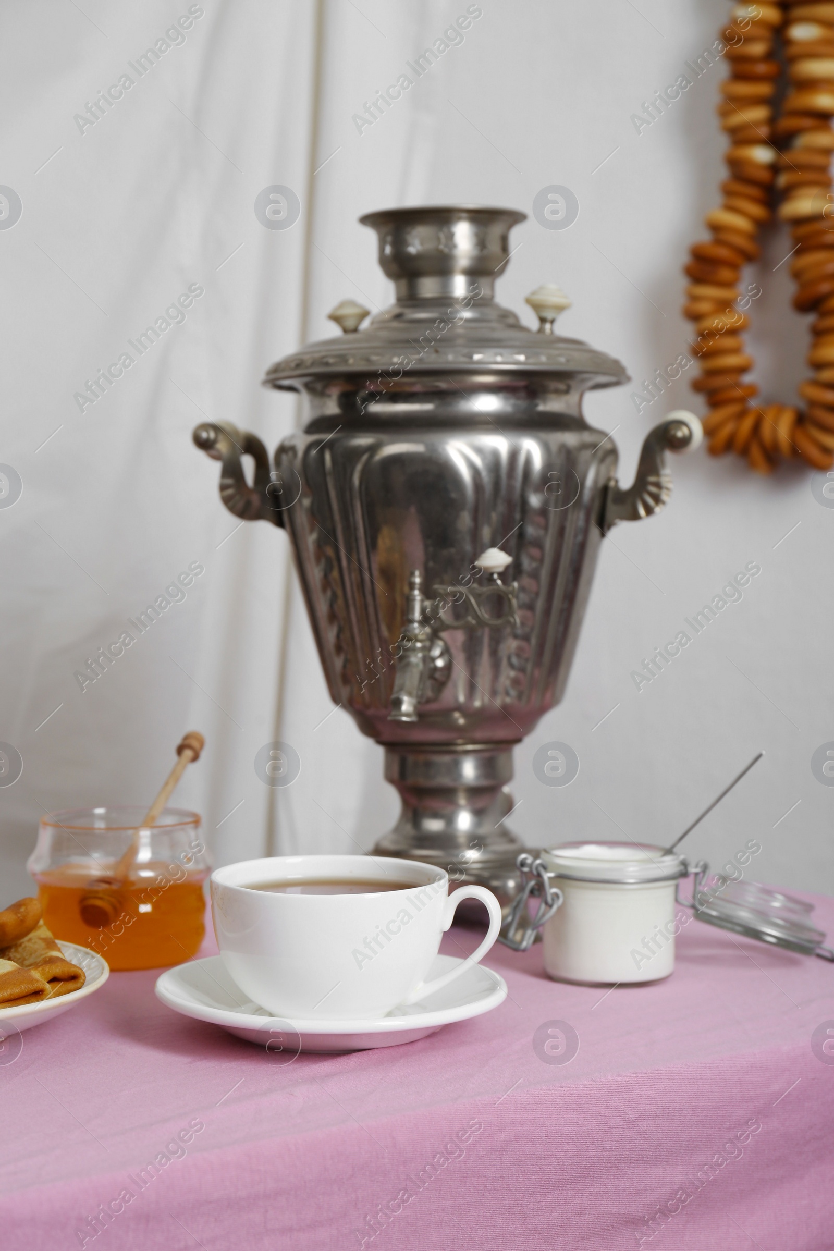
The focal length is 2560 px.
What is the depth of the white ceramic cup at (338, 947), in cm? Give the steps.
Opposite edges: (214, 927), (501, 927)
True size ≈ 13.0 cm
Size in pixels = 501 − 214 = 287 px
Depth = focal length × true size ÷ size in pixels = 2560 × 13.0 ÷ 287 = 116.0 cm
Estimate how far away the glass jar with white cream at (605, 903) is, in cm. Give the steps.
Opposite edges: (541, 858), (685, 859)
True size ≈ 7.2 cm
Size in pixels = √((685 − 541)² + (859 − 858)²) = 144 px
Depth = focal length × true size ÷ size in pixels = 2560 × 7.2 ÷ 144 = 128.0 cm
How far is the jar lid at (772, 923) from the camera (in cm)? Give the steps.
Opposite edges: (693, 906), (833, 950)
True size ≈ 7.6 cm
Size in pixels = √((833 − 693)² + (950 − 906)²) = 147 px
Depth = focal length × true size ÷ size in pixels = 2560 × 7.6 ÷ 147 = 132.4 cm
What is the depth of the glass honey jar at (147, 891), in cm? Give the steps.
Opposite edges: (27, 867), (211, 867)
True size ≈ 9.4 cm
Size in pixels = 211 − 27 = 184 px
Depth = focal length × true size ÷ size in pixels = 2560 × 9.4 ÷ 184 = 130.8 cm
